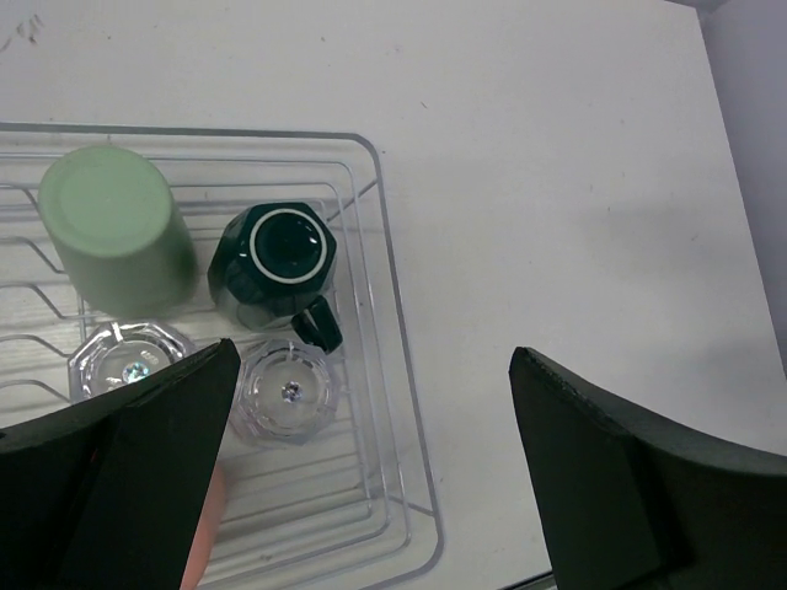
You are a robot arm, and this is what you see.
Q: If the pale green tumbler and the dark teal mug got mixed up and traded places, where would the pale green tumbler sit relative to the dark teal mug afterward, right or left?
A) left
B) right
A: B
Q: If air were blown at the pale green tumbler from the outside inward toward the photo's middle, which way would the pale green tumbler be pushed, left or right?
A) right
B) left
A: A
